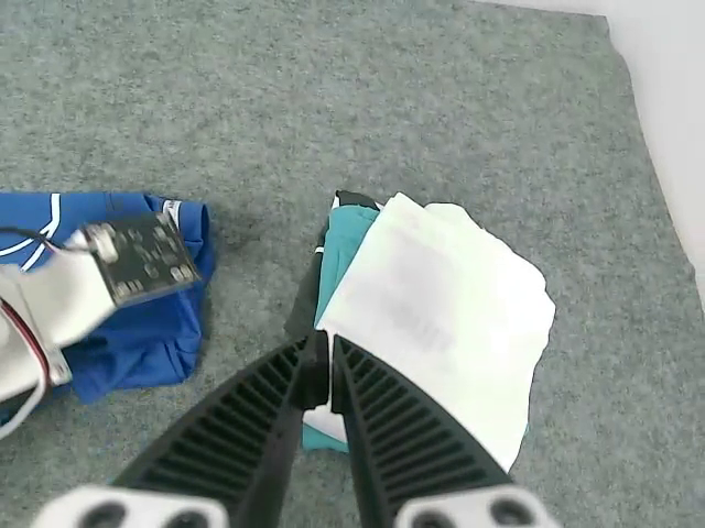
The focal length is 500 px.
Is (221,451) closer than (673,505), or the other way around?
(221,451)

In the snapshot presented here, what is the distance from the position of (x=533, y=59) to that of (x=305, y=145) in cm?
26.4

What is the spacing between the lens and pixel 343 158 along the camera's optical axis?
41.1cm

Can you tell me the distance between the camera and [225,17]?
42.5 centimetres

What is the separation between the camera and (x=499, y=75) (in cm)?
48.5

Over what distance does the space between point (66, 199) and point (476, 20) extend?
0.407 metres

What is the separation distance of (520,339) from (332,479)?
6.15 inches

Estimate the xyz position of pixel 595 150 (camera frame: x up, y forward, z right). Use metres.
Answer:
(0.111, 0.485, 0.226)

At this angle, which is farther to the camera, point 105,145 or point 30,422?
point 105,145

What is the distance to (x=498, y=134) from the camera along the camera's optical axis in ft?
1.513

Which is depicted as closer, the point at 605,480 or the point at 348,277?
the point at 348,277

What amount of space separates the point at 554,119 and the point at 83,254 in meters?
0.434

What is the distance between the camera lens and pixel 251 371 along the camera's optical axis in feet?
0.368

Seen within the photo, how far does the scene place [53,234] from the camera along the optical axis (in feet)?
1.066

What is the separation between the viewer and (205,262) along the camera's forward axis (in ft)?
1.133

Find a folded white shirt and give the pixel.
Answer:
(441, 319)

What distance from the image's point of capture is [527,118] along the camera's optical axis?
0.476 metres

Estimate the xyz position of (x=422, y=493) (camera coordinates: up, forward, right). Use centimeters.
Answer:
(-3.7, 8.1, 1.0)
